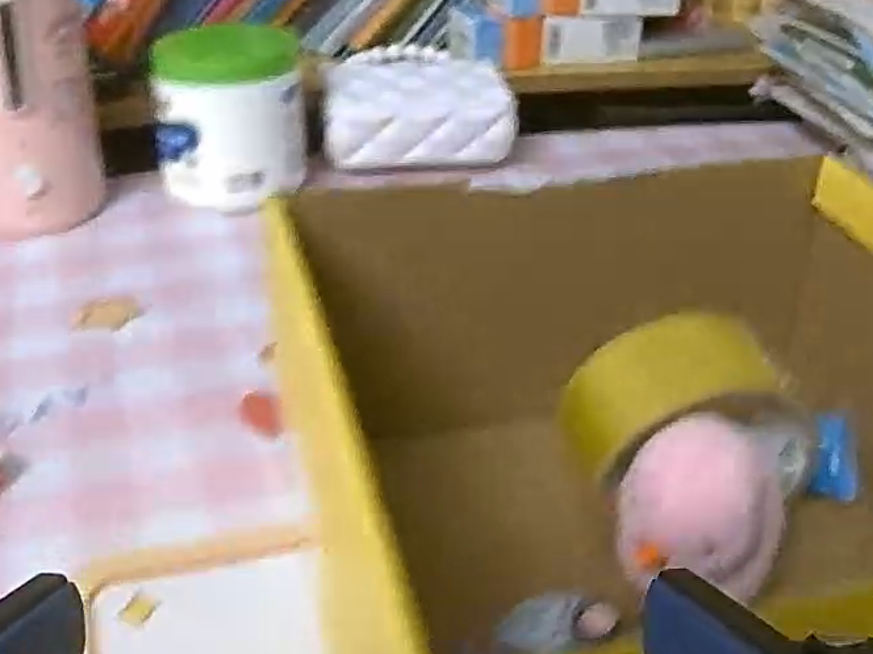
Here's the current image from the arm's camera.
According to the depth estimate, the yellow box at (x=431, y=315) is 0.377 m from the camera.
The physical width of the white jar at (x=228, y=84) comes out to 0.089 m.
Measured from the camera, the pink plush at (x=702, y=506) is 0.272 m away.
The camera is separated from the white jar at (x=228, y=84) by 0.545 m.
